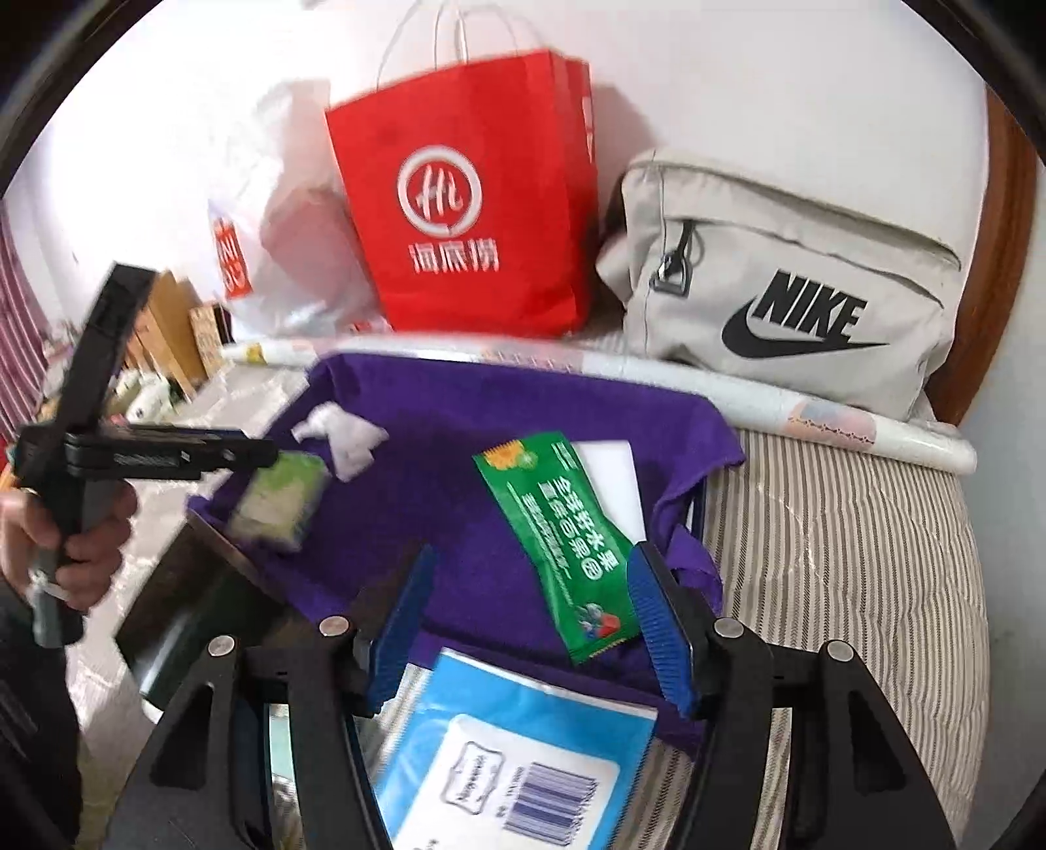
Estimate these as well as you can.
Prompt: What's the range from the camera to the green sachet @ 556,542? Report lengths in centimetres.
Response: 19.5 cm.

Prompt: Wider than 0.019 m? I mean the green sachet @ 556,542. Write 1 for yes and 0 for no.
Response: 1

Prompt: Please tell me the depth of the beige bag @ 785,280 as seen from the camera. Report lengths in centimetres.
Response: 23.5 cm.

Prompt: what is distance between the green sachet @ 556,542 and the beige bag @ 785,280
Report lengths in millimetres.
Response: 245 mm.

